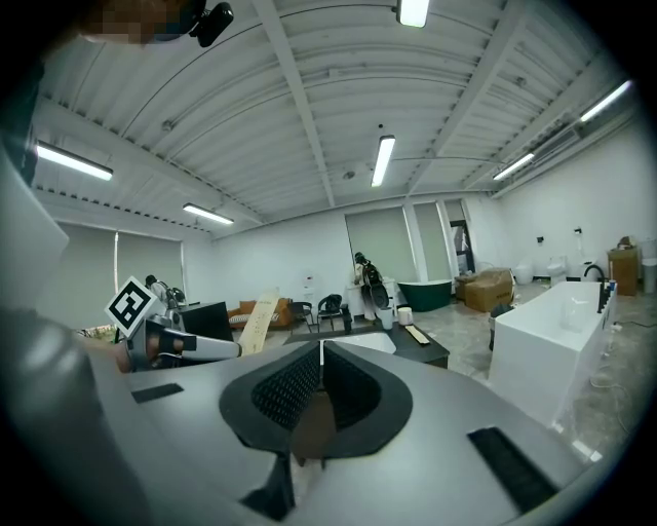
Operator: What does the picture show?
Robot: A wide fisheye view from a gripper looks across a white-walled room with a table, a white tub or basin unit, boxes and a person in the background.
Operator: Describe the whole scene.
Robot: The grey gripper with black jaws fills the bottom of a fisheye view of a large room with a ribbed white ceiling and strip lights. Beyond it are a dark table with items on it, chairs, a person, a dark green tub and cardboard boxes. A big white tub-like fixture with a dark tap stands on the right, and a black-and-white square marker is on the left.
Operator: I want to know how far the spot at (225, 235) is from the spot at (422, 192). Give it in m. Just the number.
Robot: 5.57
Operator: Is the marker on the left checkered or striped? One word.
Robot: Checkered
